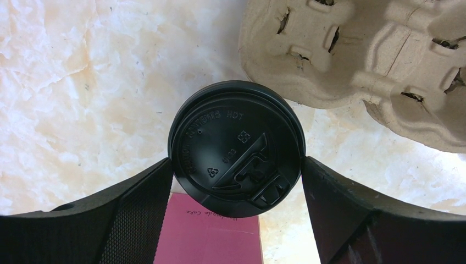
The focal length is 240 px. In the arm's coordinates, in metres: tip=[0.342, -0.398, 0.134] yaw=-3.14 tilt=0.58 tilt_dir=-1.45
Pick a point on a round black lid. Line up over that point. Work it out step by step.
Round black lid: at (237, 151)
Spot straight below the gripper: (236, 162)
Gap right in the picture ≈ 0.001 m
Gap up in the picture ≈ 0.008 m
Picture right, in the arm's axes = (cos(yaw), sin(yaw)) = (cos(-3.14), sin(-3.14)) = (-1.000, -0.002)
Picture up, in the arm's axes = (-sin(yaw), cos(yaw)) = (0.002, -1.000)
Move = gap right × picture right + gap up × picture up = 0.001 × (-1.000, -0.002) + 0.008 × (0.002, -1.000) = (-0.001, -0.008) m
Target = tip + move = (0.342, -0.398) + (-0.001, -0.008) = (0.341, -0.406) m
Distance to move = √((-0.001)² + (-0.008)²) = 0.008 m
Lined up to begin with (within 0.02 m)? 0.008 < 0.02, so yes
